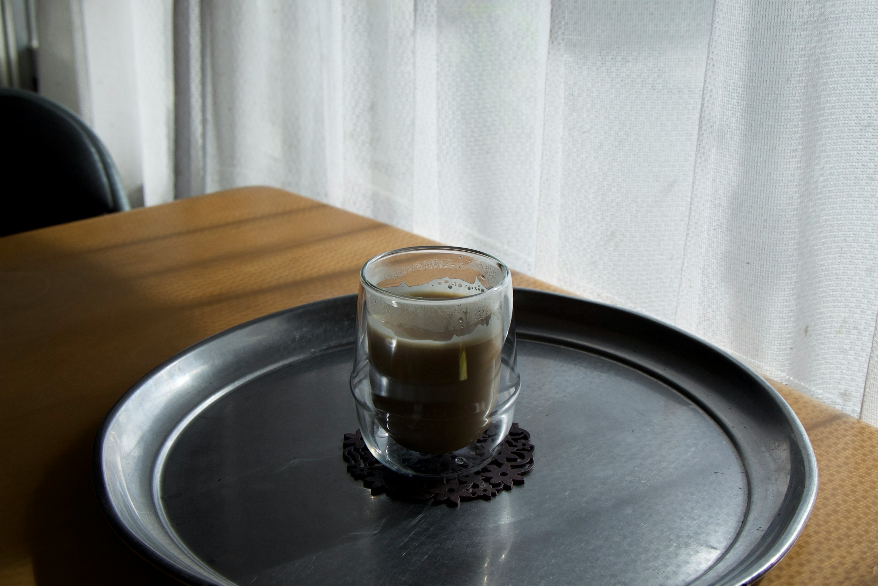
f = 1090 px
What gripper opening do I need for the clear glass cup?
77 mm.
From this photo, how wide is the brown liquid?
59 mm.
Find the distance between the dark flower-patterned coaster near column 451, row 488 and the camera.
526 mm.
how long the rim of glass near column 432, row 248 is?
74 mm.
